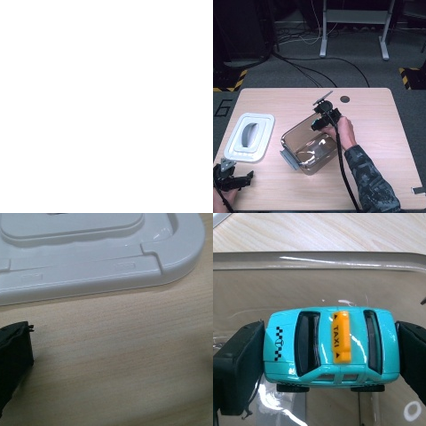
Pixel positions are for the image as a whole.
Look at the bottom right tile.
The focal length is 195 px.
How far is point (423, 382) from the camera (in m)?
0.073
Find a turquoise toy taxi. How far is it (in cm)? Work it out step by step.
Location: (330, 345)
Edge pixels: (263, 348), (398, 348)
Size in the image = 398 - 263 = 135 px
Physical size: about 5.9 cm
Distance from the camera = focal length * physical size / size in the image = 195 * 5.9 / 135 = 8.5 cm
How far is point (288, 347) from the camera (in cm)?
8.3
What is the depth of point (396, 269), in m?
0.097
